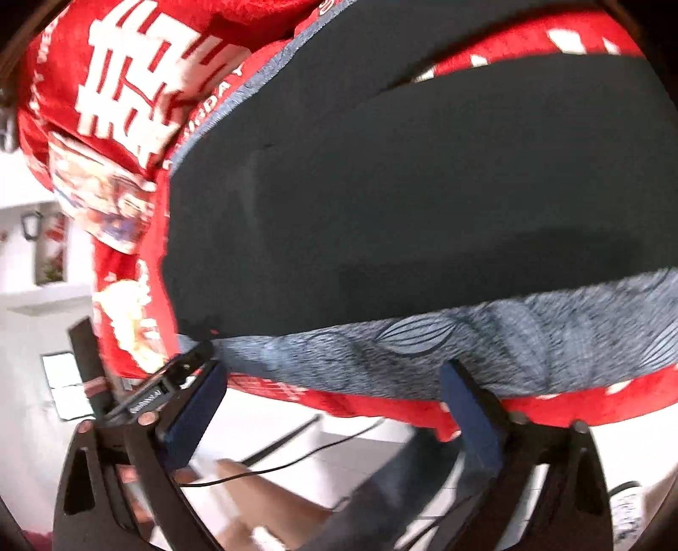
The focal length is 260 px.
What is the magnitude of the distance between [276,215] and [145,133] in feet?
1.480

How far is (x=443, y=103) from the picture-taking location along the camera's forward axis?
0.097m

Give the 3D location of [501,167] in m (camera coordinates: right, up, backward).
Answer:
(0.074, 0.053, -0.087)

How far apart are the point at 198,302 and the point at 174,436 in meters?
0.230

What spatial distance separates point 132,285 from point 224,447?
1.362 meters

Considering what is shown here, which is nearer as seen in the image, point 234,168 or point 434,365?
point 434,365

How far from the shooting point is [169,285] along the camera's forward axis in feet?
1.069

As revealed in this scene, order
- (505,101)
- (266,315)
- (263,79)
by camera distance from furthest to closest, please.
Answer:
(263,79), (266,315), (505,101)

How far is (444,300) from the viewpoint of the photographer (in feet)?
0.380

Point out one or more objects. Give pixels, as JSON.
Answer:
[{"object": "thin black cable", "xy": [296, 461]}]

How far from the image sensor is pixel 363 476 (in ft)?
2.440

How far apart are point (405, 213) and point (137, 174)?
61.0cm

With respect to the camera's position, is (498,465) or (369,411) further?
(369,411)

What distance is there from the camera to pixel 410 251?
122 mm

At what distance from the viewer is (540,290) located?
0.085m

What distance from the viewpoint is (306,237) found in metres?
0.163

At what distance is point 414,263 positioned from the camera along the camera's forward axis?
0.400 ft

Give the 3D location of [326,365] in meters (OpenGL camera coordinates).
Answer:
(-0.004, -0.053, -0.174)
